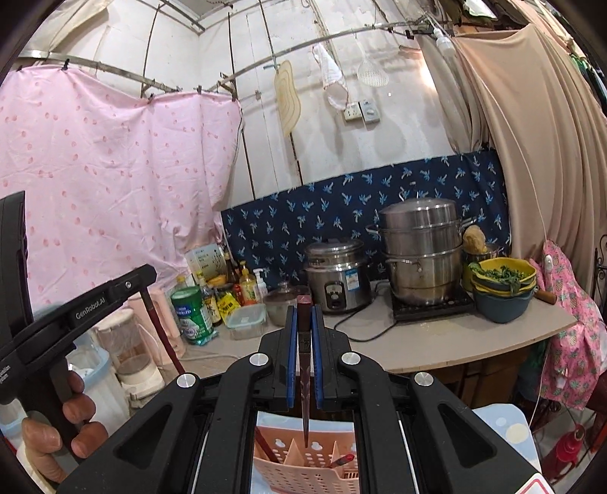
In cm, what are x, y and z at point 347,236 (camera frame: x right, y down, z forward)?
(19.4, -8.8, 106.5)

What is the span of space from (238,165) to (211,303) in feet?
2.601

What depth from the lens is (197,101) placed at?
91.8 cm

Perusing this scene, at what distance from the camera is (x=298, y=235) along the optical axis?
114.8 cm

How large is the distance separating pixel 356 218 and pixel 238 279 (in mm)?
624

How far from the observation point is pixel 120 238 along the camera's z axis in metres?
0.634

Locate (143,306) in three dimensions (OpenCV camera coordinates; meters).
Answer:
(-0.490, 0.154, 0.580)

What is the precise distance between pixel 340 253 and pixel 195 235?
72.3 centimetres

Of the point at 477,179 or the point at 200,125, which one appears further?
the point at 200,125

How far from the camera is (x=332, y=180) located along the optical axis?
1.024 metres

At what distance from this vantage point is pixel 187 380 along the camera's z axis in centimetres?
6.2

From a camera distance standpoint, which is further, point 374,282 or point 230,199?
point 230,199

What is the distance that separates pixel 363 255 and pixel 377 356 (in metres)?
0.418

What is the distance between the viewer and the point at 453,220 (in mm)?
603

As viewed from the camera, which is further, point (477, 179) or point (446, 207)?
point (477, 179)

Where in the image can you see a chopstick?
[163,334]

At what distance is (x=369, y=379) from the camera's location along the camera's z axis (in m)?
0.064

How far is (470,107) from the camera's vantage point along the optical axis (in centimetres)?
70.8
